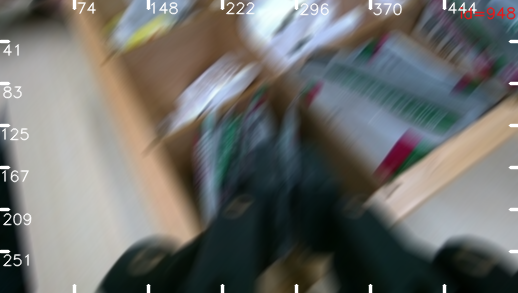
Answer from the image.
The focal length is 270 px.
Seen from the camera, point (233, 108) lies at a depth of 0.122 m.
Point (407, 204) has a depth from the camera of 0.094 m.
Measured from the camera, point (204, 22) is 0.162 m away.
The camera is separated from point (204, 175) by 0.102 m.
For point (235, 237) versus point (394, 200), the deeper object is point (394, 200).
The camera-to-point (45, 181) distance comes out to 0.197 m.
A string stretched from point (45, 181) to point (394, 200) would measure 0.232 m.
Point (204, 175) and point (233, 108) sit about 0.036 m from each other.
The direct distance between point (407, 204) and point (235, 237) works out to 0.068 m.
